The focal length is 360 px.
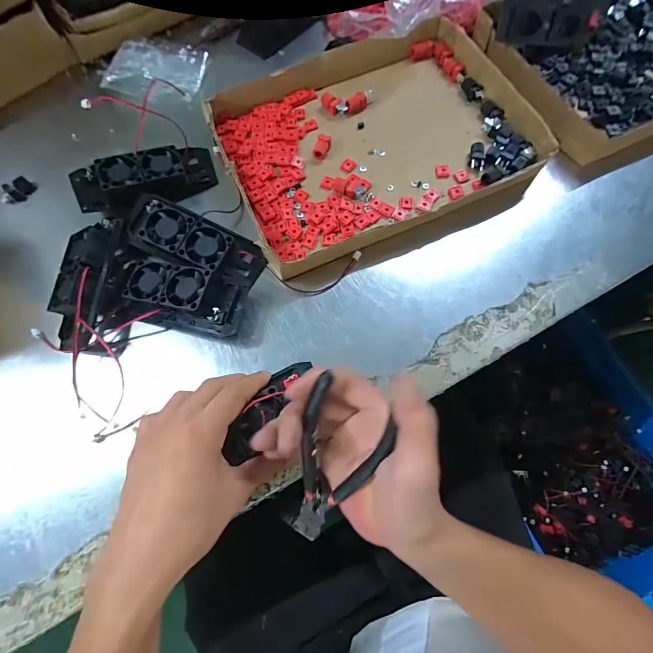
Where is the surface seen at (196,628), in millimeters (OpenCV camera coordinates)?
(-167, 388, 459)

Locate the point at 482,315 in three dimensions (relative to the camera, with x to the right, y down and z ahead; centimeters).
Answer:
(14.8, -1.0, 33.8)

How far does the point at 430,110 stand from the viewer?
0.42m

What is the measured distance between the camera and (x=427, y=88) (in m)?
0.43

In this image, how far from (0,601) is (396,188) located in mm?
491

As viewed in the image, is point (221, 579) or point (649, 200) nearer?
point (649, 200)

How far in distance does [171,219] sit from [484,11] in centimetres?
43.0

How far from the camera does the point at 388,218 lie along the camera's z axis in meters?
0.36

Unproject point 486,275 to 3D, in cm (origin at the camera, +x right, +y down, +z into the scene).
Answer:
(15.6, -5.0, 34.8)

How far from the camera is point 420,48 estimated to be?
0.43 metres

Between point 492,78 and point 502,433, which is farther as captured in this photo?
point 502,433

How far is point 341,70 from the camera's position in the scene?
1.390 feet

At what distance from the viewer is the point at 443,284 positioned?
0.35m

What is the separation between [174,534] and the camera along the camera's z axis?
0.20 m

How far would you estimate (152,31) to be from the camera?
45.3 cm

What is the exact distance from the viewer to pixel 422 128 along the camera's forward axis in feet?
1.33

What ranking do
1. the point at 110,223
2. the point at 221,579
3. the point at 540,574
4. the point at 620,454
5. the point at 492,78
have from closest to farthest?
the point at 540,574 < the point at 110,223 < the point at 492,78 < the point at 221,579 < the point at 620,454

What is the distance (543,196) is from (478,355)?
7.70 inches

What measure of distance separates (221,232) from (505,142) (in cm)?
31.2

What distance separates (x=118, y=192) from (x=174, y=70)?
0.622 feet

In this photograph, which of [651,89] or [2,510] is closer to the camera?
[2,510]

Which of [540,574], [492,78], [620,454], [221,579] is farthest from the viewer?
[620,454]

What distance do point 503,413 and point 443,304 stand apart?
65.1 cm
